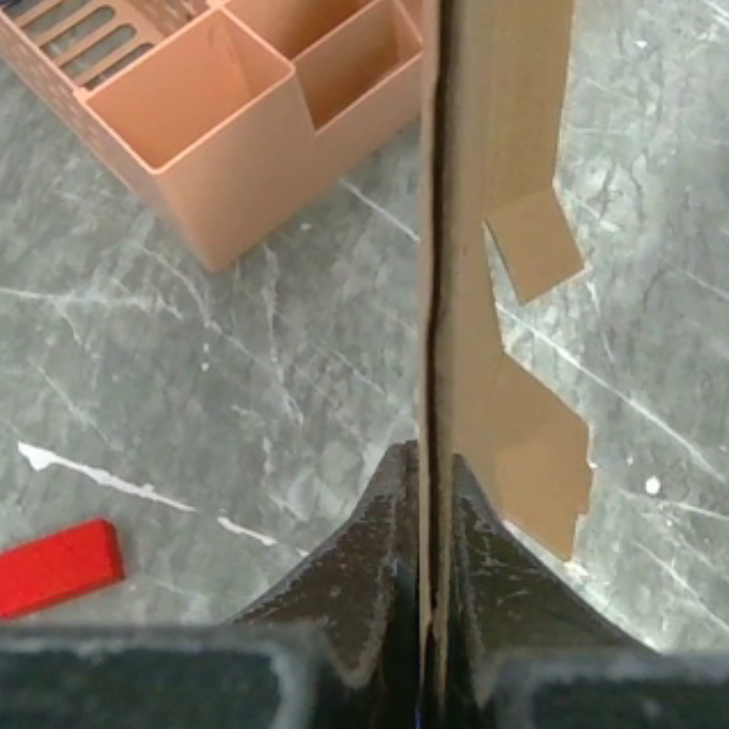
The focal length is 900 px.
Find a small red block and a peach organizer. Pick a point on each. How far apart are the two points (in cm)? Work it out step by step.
Small red block: at (72, 562), depth ≈ 40.2 cm
Peach organizer: at (322, 81), depth ≈ 47.7 cm
Offset in the image plane ≈ 26.1 cm
Depth offset = 47.7 - 40.2 = 7.5 cm
Total distance = √(offset in the image plane² + depth offset²) = √(26.1² + 7.5²) = 27.2 cm
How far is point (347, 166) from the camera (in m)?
0.496
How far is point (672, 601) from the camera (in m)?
0.388
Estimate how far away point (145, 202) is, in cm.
50.0
